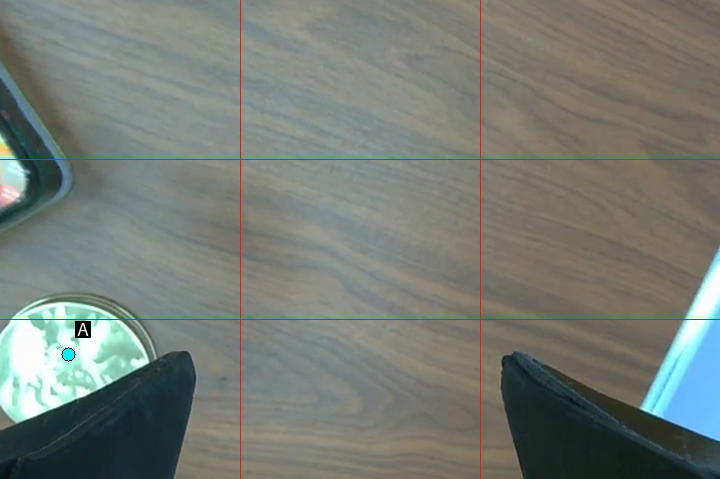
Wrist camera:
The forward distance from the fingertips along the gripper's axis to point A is 8 centimeters.
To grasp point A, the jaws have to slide left.
